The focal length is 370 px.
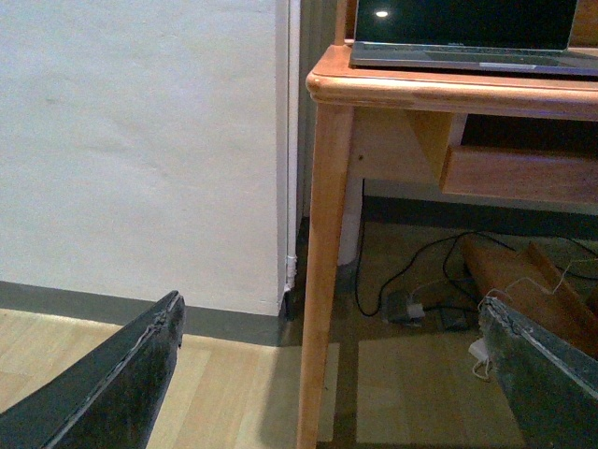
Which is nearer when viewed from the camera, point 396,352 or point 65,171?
point 65,171

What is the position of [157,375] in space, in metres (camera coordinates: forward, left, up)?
(0.085, 0.032, -0.034)

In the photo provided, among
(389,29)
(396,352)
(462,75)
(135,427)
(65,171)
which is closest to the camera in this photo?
(135,427)

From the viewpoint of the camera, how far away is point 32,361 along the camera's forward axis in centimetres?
95.6

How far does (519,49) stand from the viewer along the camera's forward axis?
540mm

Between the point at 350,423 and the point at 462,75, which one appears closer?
the point at 462,75

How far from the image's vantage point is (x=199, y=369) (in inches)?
37.20

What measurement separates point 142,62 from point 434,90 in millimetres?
559

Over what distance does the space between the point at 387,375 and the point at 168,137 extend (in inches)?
29.87

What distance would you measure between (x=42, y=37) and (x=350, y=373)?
97.1 centimetres

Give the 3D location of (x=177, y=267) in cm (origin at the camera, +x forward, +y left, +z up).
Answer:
(93.0, 30.1, -9.6)

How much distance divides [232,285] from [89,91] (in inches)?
20.66

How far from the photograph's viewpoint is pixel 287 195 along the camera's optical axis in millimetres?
841

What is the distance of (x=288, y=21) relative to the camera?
2.177 feet

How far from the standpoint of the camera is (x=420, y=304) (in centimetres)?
111.6

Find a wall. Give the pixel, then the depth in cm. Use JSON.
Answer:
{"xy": [141, 140], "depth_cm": 76.0}

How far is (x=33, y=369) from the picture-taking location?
0.93 metres

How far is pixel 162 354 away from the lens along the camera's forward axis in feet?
0.28
